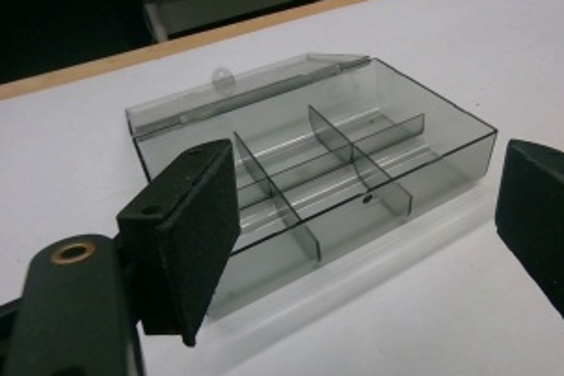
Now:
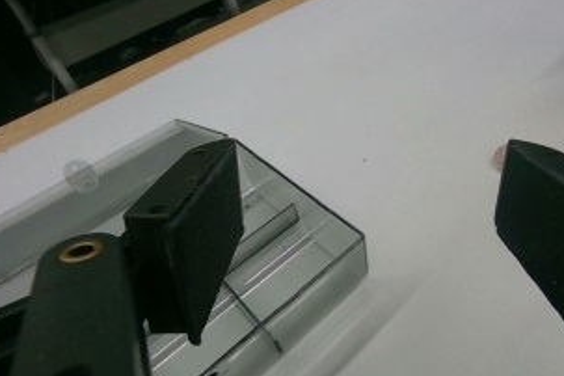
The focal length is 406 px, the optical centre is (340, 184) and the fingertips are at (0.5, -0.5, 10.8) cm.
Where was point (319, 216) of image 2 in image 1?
[447, 124]
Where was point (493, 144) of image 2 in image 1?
out of view
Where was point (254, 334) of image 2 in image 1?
[391, 182]
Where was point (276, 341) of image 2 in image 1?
[410, 200]
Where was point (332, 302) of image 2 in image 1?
[447, 193]
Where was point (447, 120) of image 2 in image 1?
[557, 86]
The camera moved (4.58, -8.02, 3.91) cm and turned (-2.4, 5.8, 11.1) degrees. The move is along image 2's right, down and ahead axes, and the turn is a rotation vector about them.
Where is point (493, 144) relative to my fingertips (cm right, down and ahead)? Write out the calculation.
Match in image 1: out of view, so can't triangulate
Depth ≈ 29.8 cm
Right of the camera = (x - centre x) * depth / focal length = (493 - 340) * 29.8 / 406 = 11.2 cm
Down from the camera = (y - centre y) * depth / focal length = (144 - 184) * 29.8 / 406 = -2.9 cm
Offset = (right, down, depth) - fingertips = (11.2, -2.9, 29.8) - (0.5, -0.5, 10.8) = (10.7, -2.4, 19.0) cm
If I closed now, would that point be between the fingertips? no
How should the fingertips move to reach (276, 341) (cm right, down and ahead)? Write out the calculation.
Match in image 1: (410, 200)
Lens distortion: small
Corrected for the turn = (410, 200) rotated by (2.4, -5.8, -11.1) degrees = (369, 173)
Parallax in y = 173 - 341 = -168 px
Pixels from centre = 173 - 184 = -11 px
Depth = (focal length * move down - pixels from centre * move ahead) / parallax = (406 * (-8.02) - (-11) * 3.91) / (-168) = (-3256.12 - (-43.01)) / (-168) = -3213.11 / (-168) = 19.1 cm
Right of the camera = (x - centre x) * depth / focal length = (276 - 340) * 19.1 / 406 = -3.0 cm
Down from the camera = (y - centre y) * depth / focal length = (341 - 184) * 19.1 / 406 = 7.4 cm
Offset = (right, down, depth) - fingertips = (-3.0, 7.4, 19.1) - (0.5, -0.5, 10.8) = (-3.5, 7.9, 8.3) cm
If I closed now, would that point be between the fingertips? no
